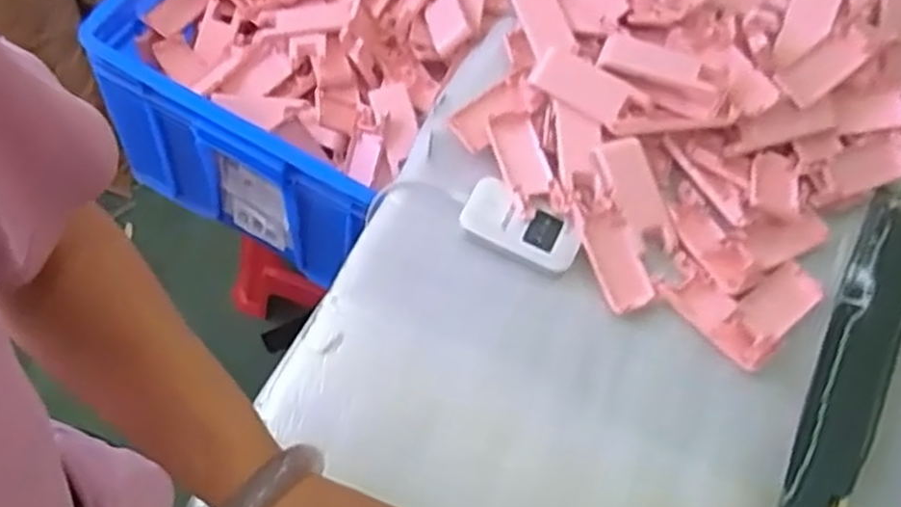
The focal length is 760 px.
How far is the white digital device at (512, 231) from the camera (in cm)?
61.6
